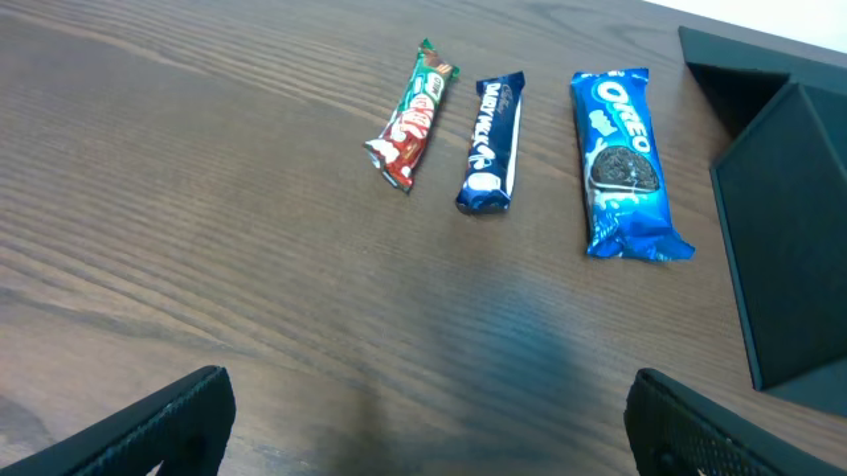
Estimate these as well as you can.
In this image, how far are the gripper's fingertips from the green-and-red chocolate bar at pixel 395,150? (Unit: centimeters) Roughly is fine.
19
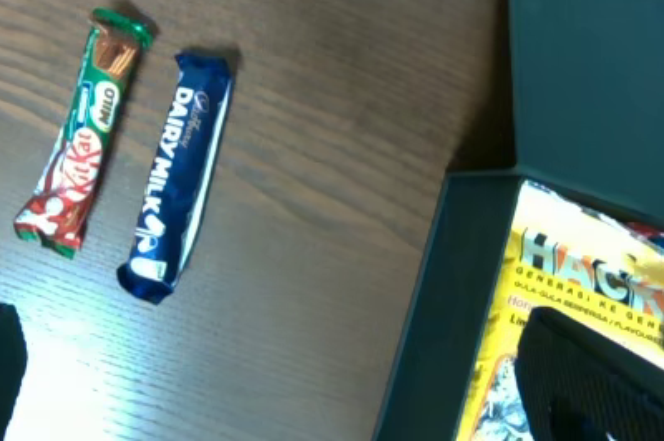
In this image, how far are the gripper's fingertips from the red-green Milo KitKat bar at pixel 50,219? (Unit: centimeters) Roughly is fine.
23
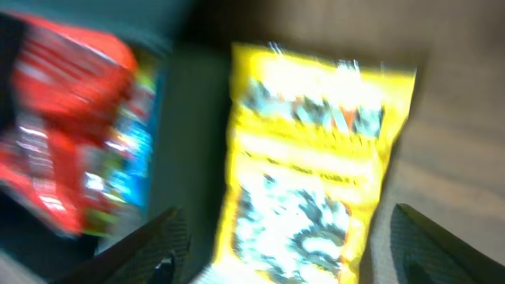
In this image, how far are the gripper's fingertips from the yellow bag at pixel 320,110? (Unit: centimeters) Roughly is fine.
9
